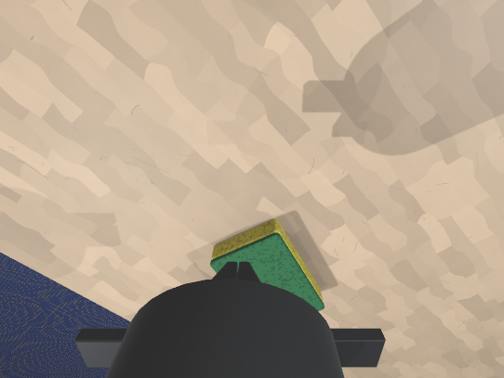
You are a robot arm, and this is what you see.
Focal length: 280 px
Input: What forward advance puts the fingertips level with the spot at (152,187)? Don't use digits.
Output: Eleven centimetres.
Input: Measured only along the gripper's pointing direction, how far away from the fingertips is the sponge seen at (271,260)? Don't use digits.
Output: Eight centimetres.
Input: The sponge seen at (271,260): left or right of the hand?
Output: Right.
Input: Tool tip moves 5 centimetres along its heading. Still short of the spot at (205,105) afterwards? Write 1 for yes and 0 for no.
Output: 1
